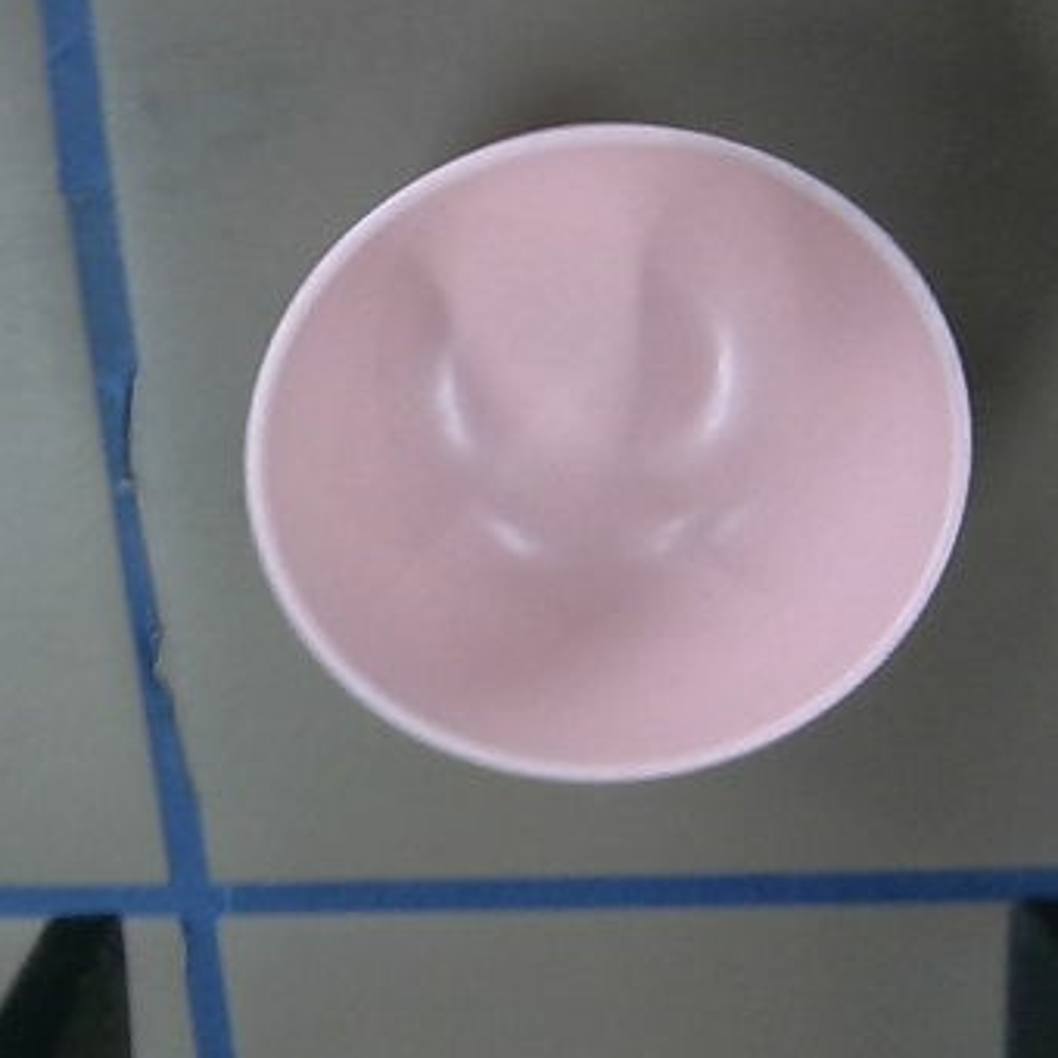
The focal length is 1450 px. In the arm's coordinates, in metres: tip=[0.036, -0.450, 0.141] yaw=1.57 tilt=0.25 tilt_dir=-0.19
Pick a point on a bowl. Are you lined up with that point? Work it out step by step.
Bowl: pixel (608, 437)
Where the gripper would land: (544, 462)
Error right in the image ~ 0.013 m
Error up in the image ~ 0.005 m
Image right, in the arm's axes = (cos(yaw), sin(yaw)) = (cos(1.57), sin(1.57)) = (0.001, 1.000)
Image up, in the arm's axes = (-sin(yaw), cos(yaw)) = (-1.000, 0.001)
Move = error right * image right + error up * image up = 0.013 * (0.001, 1.000) + 0.005 * (-1.000, 0.001) = (-0.005, 0.013) m
Goal = tip + move = (0.036, -0.450) + (-0.005, 0.013) = (0.031, -0.437) m
Distance to move = sqrt((-0.005)**2 + 0.013**2) = 0.014 m
Lined up (within 0.02 m)? 0.014 < 0.02, so yes
